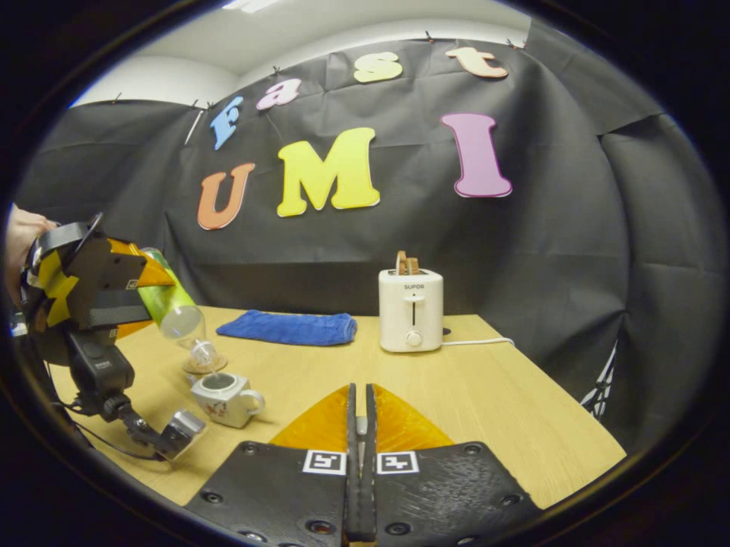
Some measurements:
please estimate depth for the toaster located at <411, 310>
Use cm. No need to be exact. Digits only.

42

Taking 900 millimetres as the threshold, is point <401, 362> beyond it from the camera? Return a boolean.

false

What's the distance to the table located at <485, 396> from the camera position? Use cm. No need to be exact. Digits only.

25

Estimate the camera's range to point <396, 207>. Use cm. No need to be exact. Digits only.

63

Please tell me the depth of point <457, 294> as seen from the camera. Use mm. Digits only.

636

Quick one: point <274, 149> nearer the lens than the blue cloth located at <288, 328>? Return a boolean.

false

